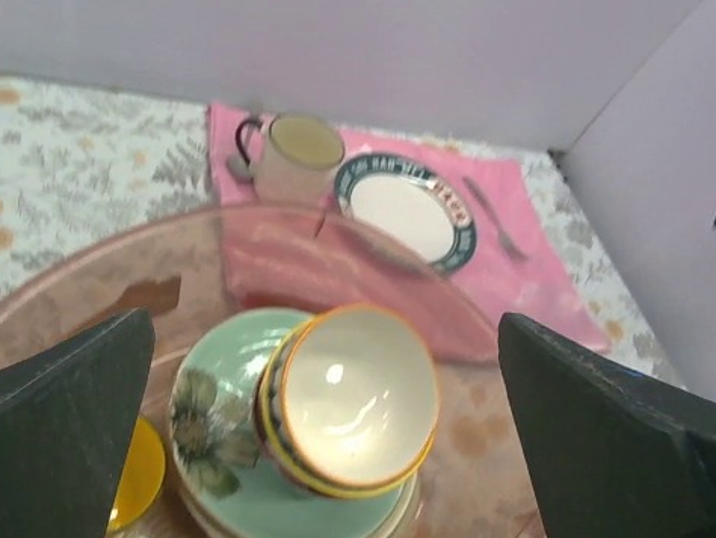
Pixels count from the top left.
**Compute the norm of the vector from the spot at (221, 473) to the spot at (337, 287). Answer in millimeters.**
268

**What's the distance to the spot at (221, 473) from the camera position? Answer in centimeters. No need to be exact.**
42

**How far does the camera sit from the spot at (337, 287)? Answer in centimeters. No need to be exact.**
65

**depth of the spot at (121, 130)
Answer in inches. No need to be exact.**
27

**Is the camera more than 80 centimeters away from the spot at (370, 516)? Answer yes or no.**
No

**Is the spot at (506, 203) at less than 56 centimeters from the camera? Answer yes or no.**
No

